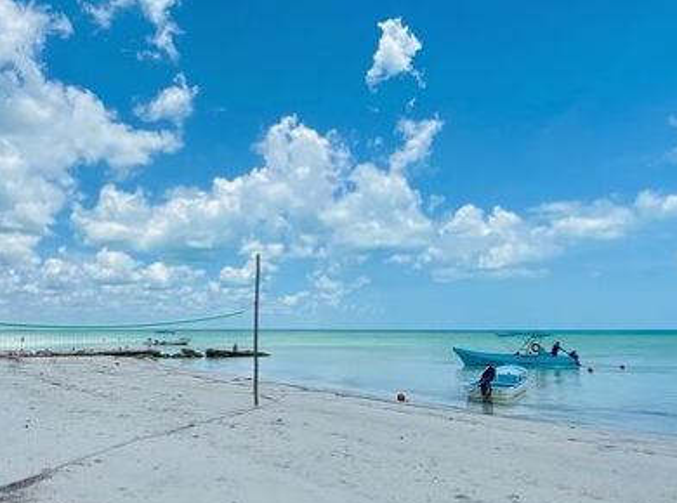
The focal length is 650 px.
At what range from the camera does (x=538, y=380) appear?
39.7m

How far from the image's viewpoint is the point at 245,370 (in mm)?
45840

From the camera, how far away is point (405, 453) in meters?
11.5

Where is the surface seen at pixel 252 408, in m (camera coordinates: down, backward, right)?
(4.19, -17.41, -2.37)

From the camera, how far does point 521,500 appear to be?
8.56 metres

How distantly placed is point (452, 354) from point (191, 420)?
2455 inches

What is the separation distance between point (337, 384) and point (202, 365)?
18413mm

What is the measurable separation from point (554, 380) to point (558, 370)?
697cm

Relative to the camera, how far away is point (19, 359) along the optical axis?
39107 mm

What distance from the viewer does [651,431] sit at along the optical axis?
793 inches

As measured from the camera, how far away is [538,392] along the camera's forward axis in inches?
1295

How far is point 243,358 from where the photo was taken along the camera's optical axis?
62003 millimetres

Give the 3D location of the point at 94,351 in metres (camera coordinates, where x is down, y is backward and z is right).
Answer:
(9.52, -58.92, -23.09)

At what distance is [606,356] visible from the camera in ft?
248

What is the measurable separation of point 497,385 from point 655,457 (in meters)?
15.2

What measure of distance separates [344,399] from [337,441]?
11238 millimetres

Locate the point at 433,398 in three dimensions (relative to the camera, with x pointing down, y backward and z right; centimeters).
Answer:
(612, -2862, 372)
